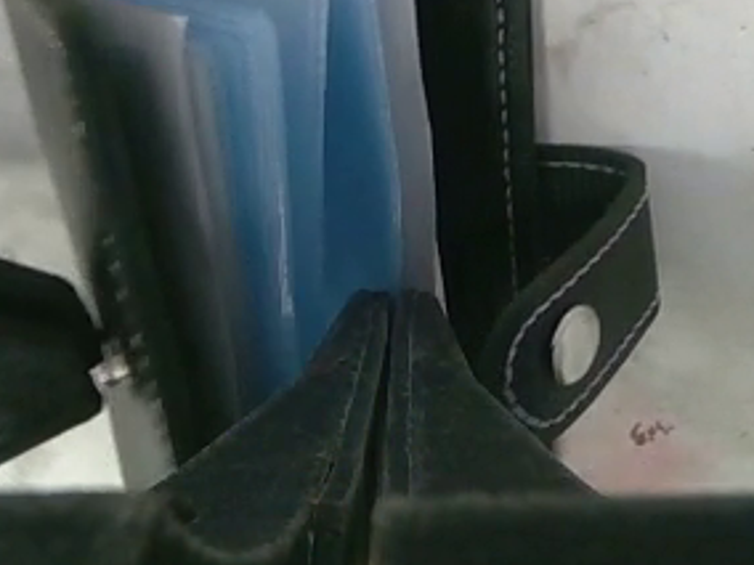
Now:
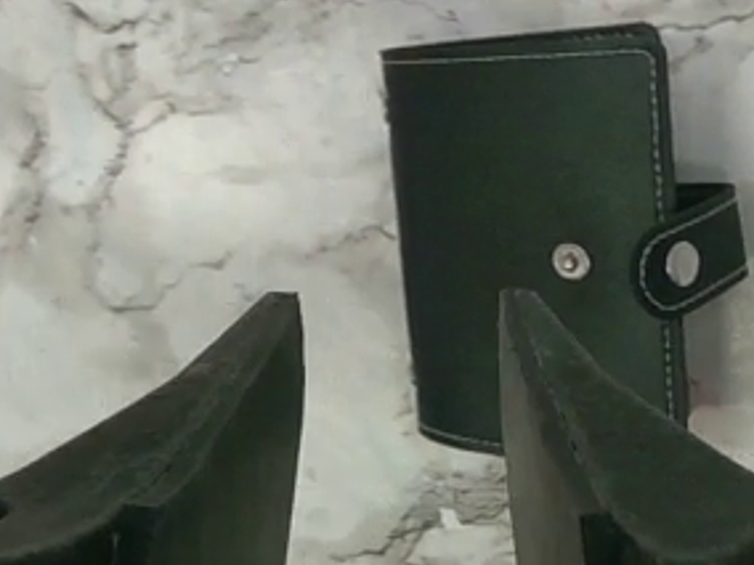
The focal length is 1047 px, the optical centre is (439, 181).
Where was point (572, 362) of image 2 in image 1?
on the gripper
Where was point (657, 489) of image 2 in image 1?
on the gripper
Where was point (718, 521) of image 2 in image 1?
on the gripper
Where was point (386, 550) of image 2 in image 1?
out of view
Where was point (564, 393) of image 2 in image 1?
on the gripper
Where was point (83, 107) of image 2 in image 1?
out of view
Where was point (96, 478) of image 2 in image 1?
on the gripper
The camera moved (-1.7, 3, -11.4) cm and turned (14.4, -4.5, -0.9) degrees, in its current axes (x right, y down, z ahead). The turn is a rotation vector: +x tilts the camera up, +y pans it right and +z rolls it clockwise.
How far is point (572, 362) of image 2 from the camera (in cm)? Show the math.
In image 1: it moves with the camera, so can't triangulate
Depth ≈ 11.4 cm
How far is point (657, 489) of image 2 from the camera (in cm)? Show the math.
In image 1: it moves with the camera, so can't triangulate
Depth ≈ 7.9 cm
